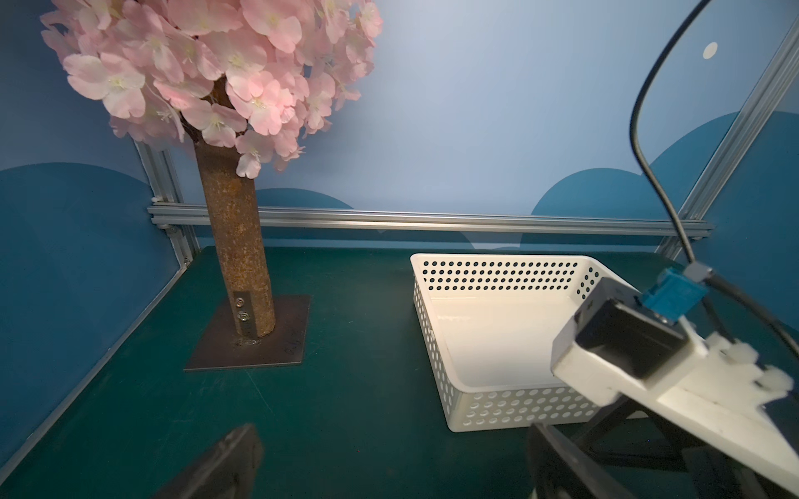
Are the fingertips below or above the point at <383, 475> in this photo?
In the photo, the fingertips are above the point at <383, 475>.
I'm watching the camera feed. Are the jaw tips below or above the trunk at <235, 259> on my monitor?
In the photo, the jaw tips are below the trunk at <235, 259>.
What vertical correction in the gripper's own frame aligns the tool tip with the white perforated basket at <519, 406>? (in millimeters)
The gripper should go 154 millimeters down.
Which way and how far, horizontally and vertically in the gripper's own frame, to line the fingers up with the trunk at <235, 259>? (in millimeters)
You'd move 183 millimeters to the left and 46 millimeters down.
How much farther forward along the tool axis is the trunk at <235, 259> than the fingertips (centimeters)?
Around 23.1 centimeters forward.
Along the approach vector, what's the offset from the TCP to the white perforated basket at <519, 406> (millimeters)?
That'd be 133 millimeters.
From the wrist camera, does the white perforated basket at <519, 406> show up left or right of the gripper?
Right, as far as I can tell.
